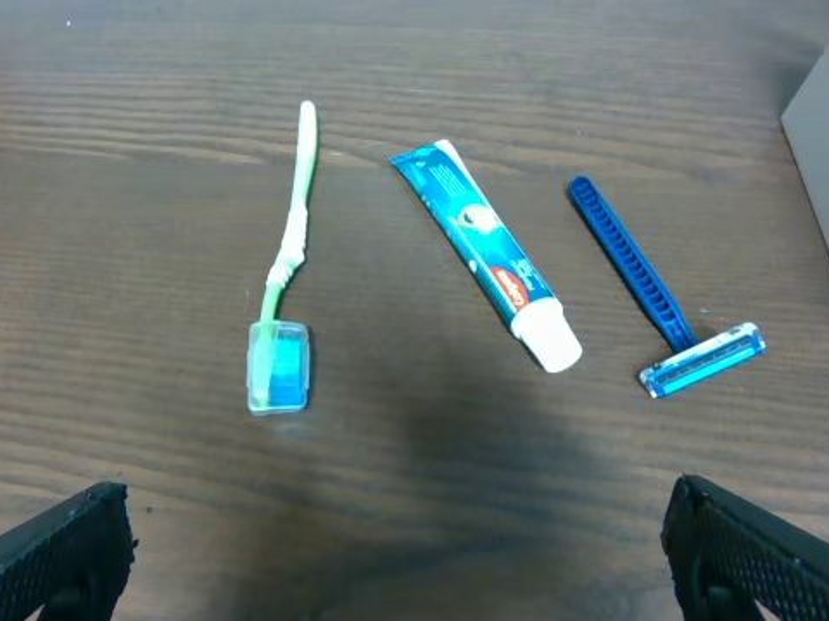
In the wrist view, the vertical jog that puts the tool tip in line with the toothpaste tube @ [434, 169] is 1.5 centimetres up.
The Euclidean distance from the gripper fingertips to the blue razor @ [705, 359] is 17.2 centimetres.
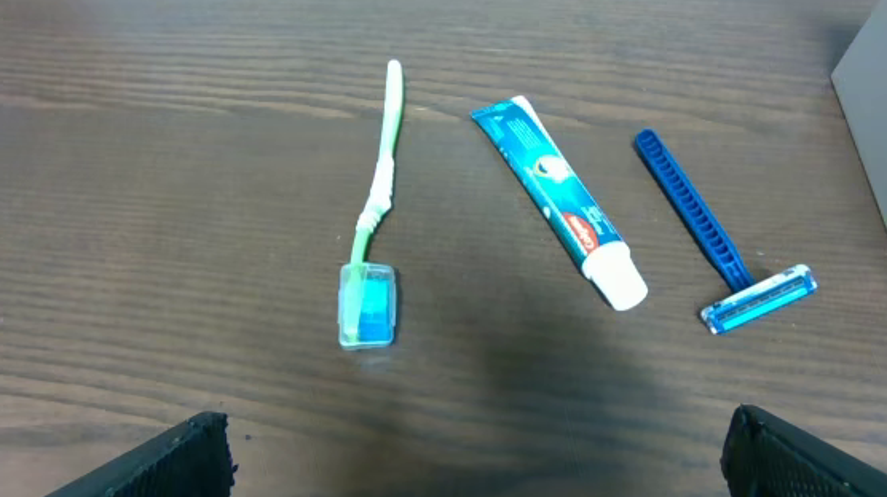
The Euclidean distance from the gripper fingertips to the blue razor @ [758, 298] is 17.2 centimetres.
